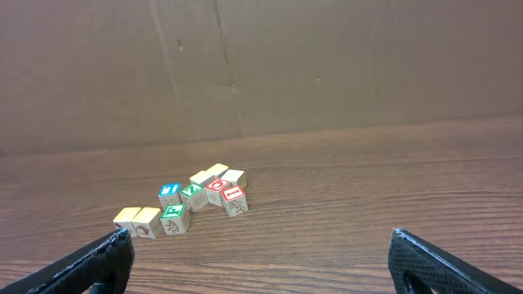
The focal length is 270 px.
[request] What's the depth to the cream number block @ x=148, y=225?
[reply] 0.364 metres
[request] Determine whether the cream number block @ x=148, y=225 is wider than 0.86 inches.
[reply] Yep
